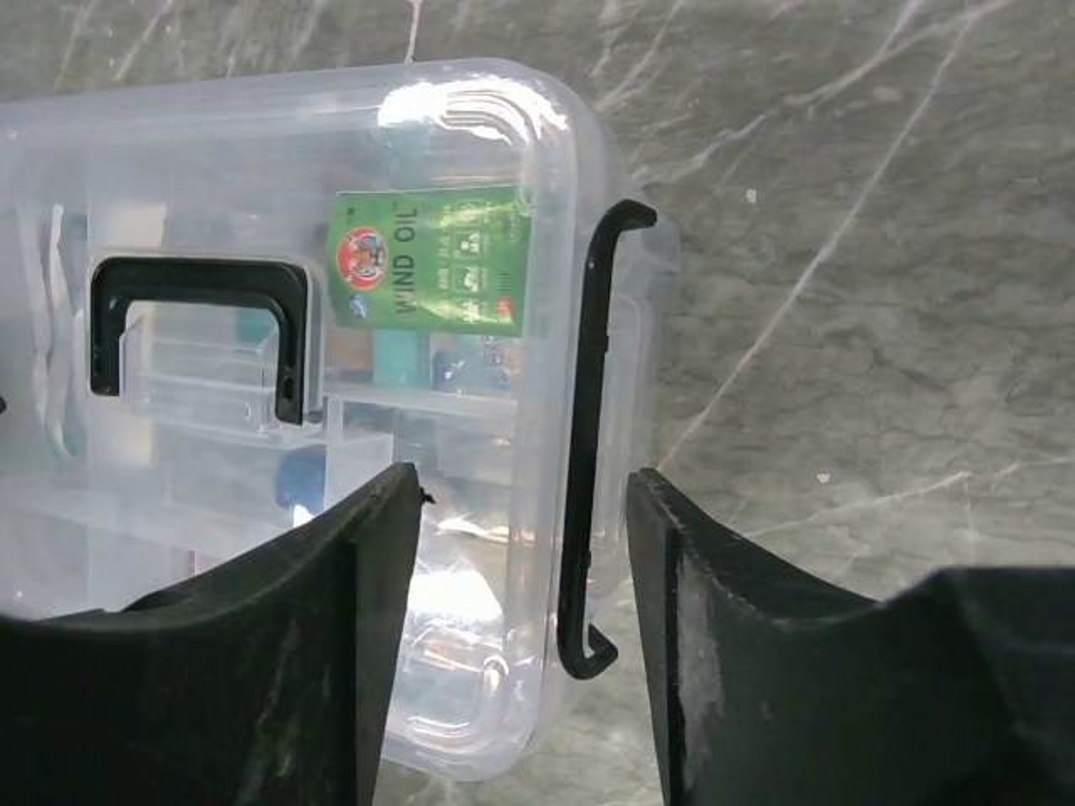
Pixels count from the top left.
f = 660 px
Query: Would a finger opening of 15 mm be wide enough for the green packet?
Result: No.
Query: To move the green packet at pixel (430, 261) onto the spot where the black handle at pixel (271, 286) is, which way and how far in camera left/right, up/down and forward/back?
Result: 42 mm to the left, 4 mm down and 13 mm forward.
